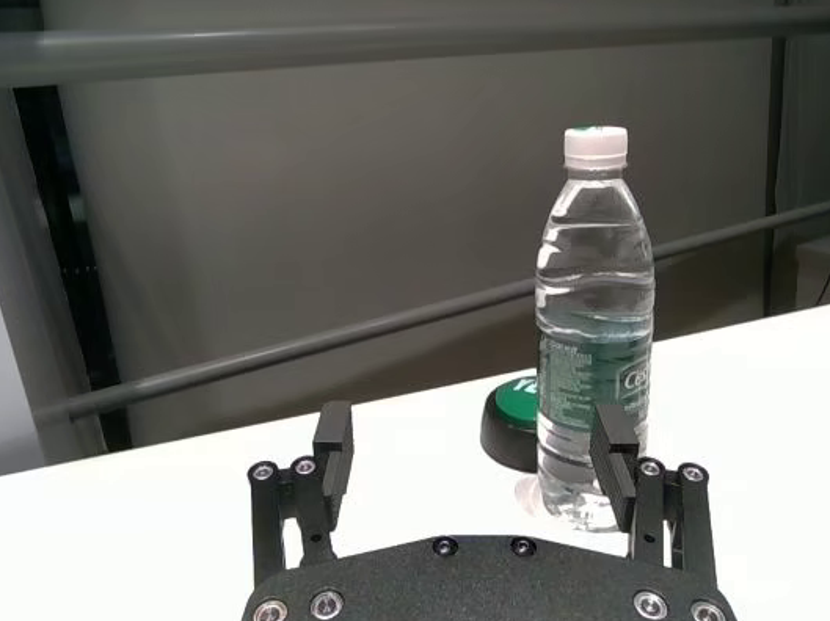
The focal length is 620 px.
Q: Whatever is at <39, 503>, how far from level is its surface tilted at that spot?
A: About 0 degrees.
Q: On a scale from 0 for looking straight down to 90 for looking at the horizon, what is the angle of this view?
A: About 70 degrees.
